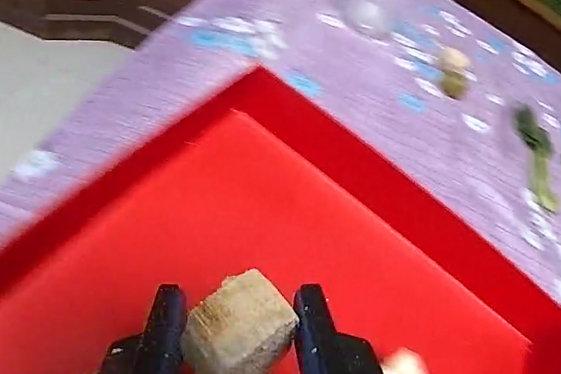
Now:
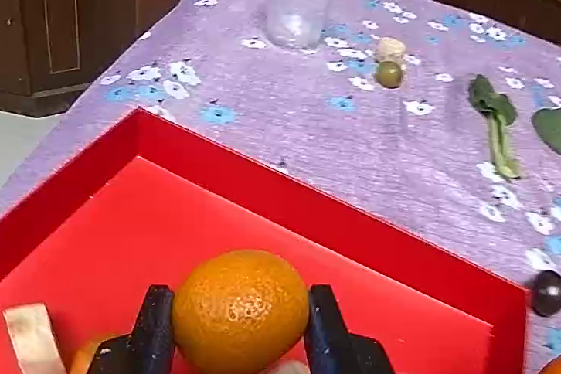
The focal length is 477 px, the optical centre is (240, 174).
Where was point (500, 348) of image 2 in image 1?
[539, 364]
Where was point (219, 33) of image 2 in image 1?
[301, 2]
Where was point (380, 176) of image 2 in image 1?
[445, 181]
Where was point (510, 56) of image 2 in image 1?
[546, 93]
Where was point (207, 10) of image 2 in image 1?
out of view
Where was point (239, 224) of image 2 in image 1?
[331, 201]
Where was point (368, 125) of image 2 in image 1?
[433, 128]
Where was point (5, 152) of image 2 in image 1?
[5, 68]
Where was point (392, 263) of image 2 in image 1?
[464, 268]
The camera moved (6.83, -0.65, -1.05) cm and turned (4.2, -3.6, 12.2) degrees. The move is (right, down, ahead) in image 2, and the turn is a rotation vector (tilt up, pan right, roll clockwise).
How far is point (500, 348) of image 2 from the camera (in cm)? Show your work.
Same point in image 1: (539, 364)
Lens distortion: too large to triangulate
Estimated depth ≈ 20.4 cm
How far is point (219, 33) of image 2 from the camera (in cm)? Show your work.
Same point in image 1: (301, 2)
Lens distortion: too large to triangulate
Estimated depth ≈ 43.2 cm
